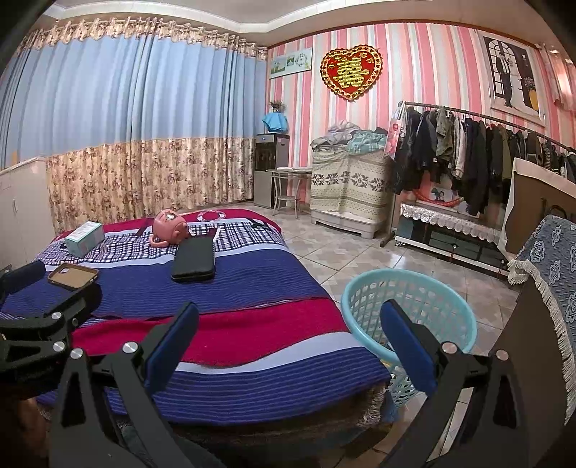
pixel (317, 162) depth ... 2199 millimeters
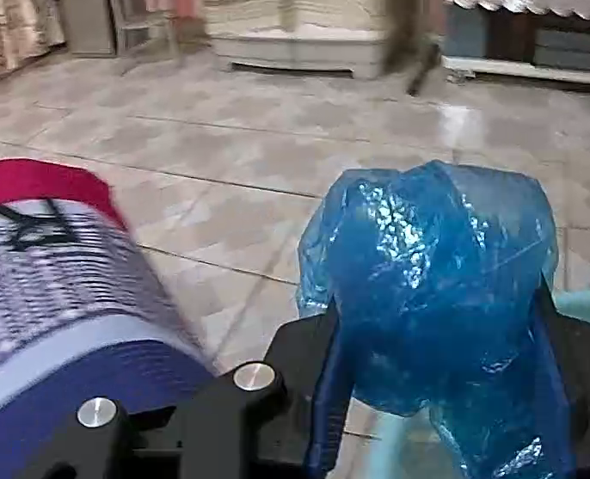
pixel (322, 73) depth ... 2003 millimeters
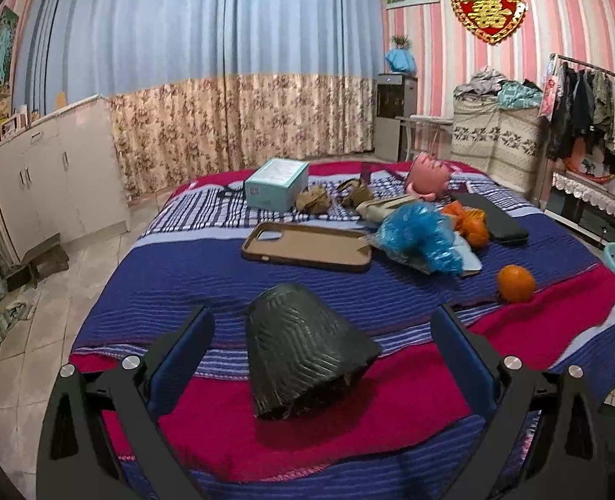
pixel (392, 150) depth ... 2733 millimeters
